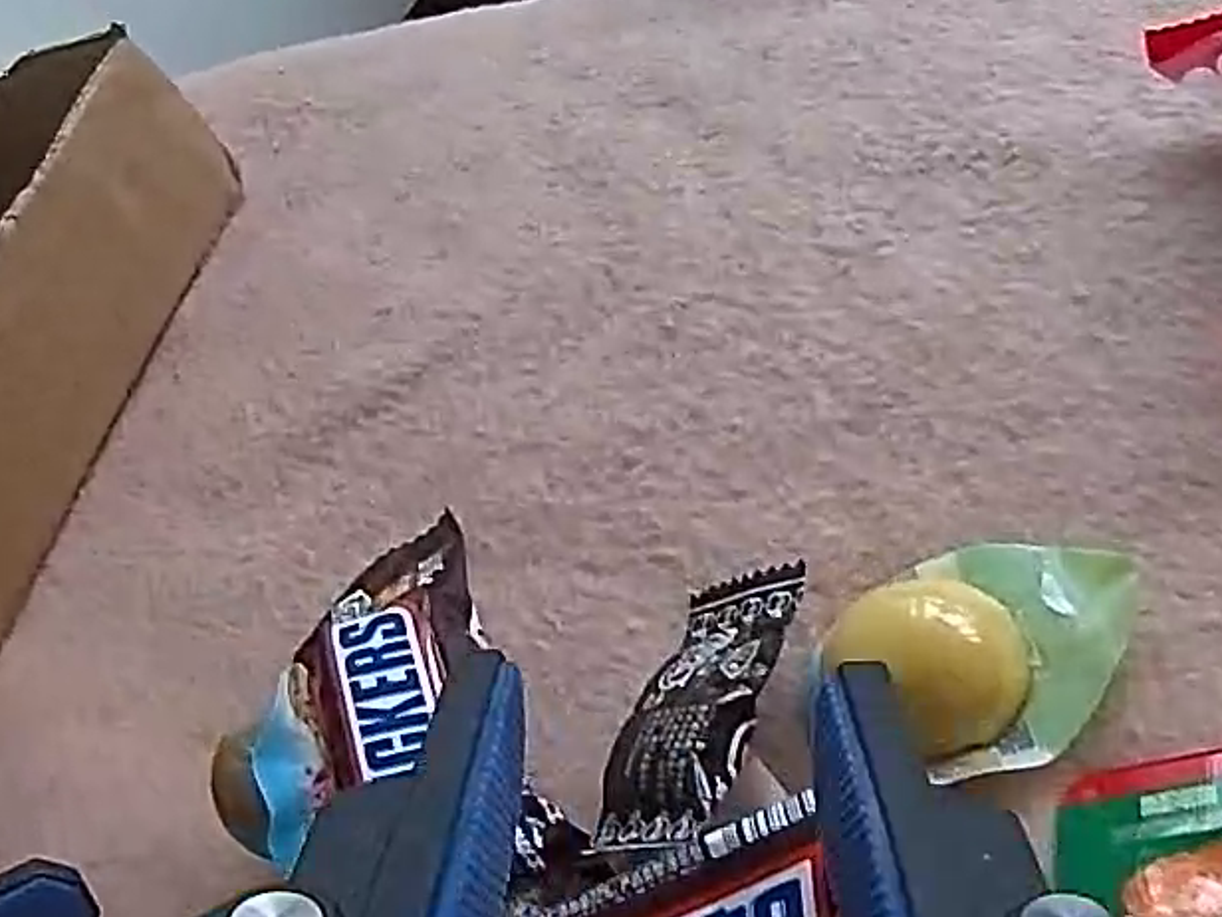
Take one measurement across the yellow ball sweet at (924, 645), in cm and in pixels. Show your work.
Real size ≈ 2.7 cm
Opposite edges: (866, 590), (1007, 725)
Apparent size = √((1007 - 866)² + (725 - 590)²) = 195 px
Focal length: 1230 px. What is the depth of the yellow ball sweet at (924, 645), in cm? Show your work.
Depth = focal length × real size / apparent size = 1230 × 2.7 / 195 = 17.0 cm
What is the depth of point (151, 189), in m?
0.32
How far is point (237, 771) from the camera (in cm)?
17.6
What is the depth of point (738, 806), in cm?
15.9
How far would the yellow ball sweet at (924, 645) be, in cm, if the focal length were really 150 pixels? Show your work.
Depth = focal length × real size / apparent size = 150 × 2.7 / 195 = 2.1 cm
